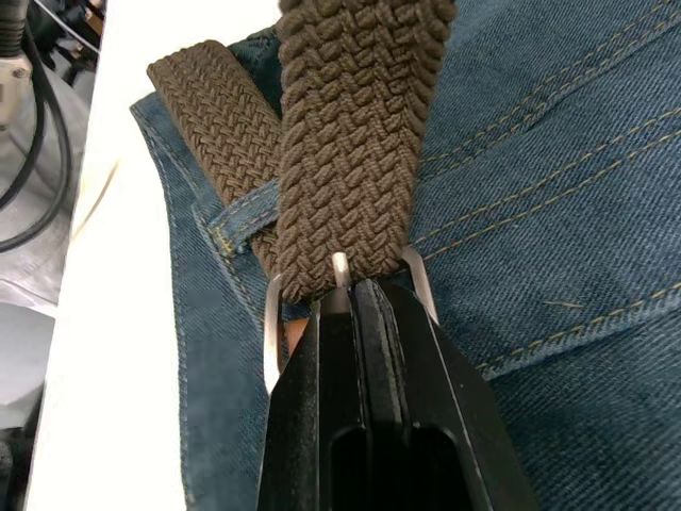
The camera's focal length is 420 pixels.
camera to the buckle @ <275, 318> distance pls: 9.4cm.
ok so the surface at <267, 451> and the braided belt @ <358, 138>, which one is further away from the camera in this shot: The braided belt @ <358, 138>.
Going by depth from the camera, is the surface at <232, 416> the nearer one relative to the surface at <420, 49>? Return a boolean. False
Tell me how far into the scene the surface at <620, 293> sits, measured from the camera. 8.2cm.
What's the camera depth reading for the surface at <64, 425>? 15.8cm.
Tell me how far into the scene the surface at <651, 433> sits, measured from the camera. 7.1cm.
